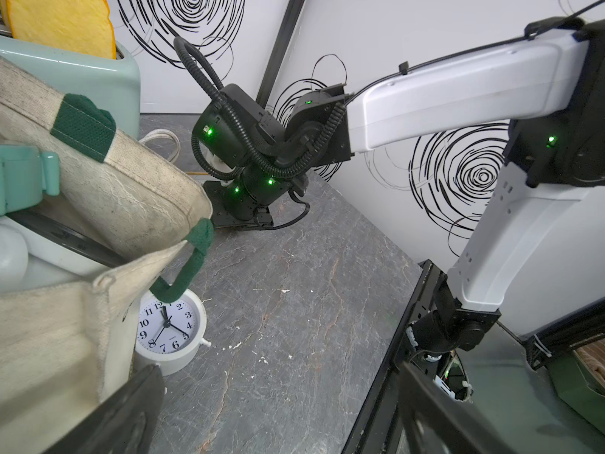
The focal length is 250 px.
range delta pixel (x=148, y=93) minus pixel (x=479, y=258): 0.239 m
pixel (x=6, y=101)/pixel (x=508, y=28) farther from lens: Pixel (x=508, y=28)
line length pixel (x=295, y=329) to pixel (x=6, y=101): 0.386 m
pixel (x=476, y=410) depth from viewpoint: 0.461 m
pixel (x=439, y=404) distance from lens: 0.074 m
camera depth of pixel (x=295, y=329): 0.393 m
